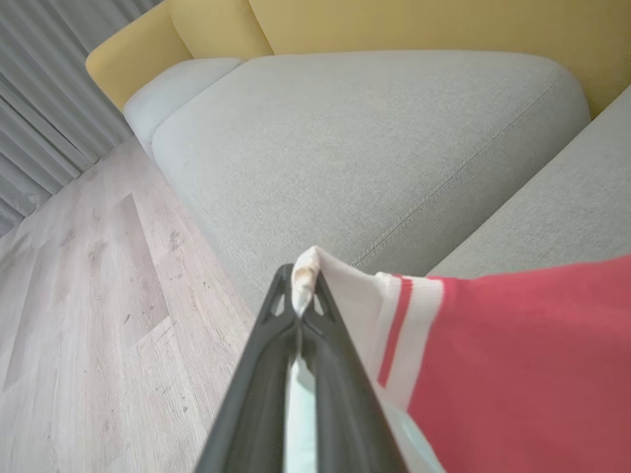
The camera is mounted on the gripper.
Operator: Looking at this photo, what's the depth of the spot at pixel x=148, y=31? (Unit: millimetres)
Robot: approximately 1957 millimetres
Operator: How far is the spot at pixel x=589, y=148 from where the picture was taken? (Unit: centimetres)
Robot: approximately 30.8 centimetres
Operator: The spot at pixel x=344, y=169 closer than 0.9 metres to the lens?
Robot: yes
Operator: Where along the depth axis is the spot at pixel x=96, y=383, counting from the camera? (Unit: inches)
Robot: approximately 34.9 inches
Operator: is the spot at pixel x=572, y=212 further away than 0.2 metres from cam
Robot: yes
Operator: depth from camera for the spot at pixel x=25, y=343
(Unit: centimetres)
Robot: approximately 119.9 centimetres
